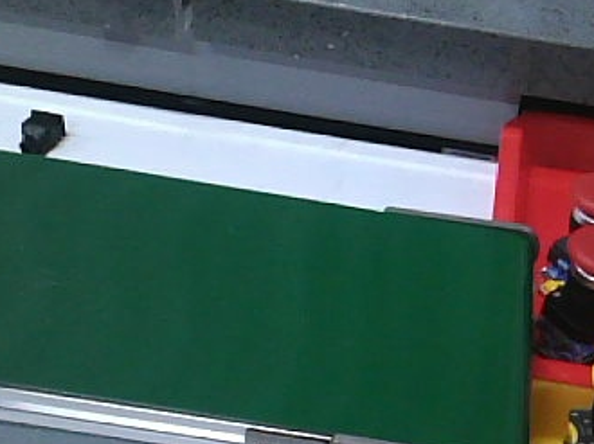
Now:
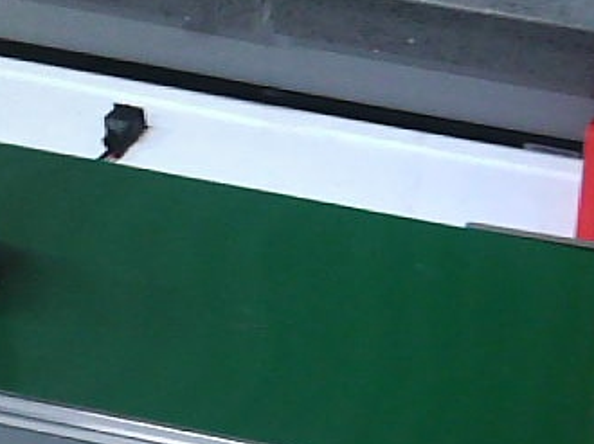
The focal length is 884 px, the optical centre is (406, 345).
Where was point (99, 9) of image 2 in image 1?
[18, 18]
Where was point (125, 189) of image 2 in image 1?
[36, 177]
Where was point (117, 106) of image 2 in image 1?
[35, 113]
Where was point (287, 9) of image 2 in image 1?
[207, 16]
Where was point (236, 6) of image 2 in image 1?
[156, 12]
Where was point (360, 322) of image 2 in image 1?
[281, 297]
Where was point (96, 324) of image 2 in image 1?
[11, 302]
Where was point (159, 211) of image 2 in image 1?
[77, 197]
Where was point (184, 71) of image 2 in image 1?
[105, 81]
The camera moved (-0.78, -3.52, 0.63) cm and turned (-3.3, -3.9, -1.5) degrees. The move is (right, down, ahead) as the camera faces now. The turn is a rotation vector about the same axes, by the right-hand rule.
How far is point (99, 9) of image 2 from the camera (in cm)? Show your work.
Match in image 1: (18, 18)
Lens distortion: small
With the camera's turn undone = (18, 18) rotated by (3.3, 3.9, 1.5) degrees = (89, -41)
Disparity in y = -41 - 9 = -50 px
Pixels from centre = -41 - 345 = -386 px
Depth = (focal length * move down - pixels from centre * move ahead) / disparity = (884 * (-3.52) - (-386) * 0.63) / (-50) = (-3111.68 - (-243.18)) / (-50) = -2868.5 / (-50) = 57.4 cm
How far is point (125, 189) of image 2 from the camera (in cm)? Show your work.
Match in image 1: (36, 177)
Lens distortion: small
With the camera's turn undone = (36, 177) rotated by (3.3, 3.9, 1.5) degrees = (106, 120)
Disparity in y = 120 - 189 = -69 px
Pixels from centre = 120 - 345 = -225 px
Depth = (focal length * move down - pixels from centre * move ahead) / disparity = (884 * (-3.52) - (-225) * 0.63) / (-69) = (-3111.68 - (-141.75)) / (-69) = -2969.93 / (-69) = 43.0 cm
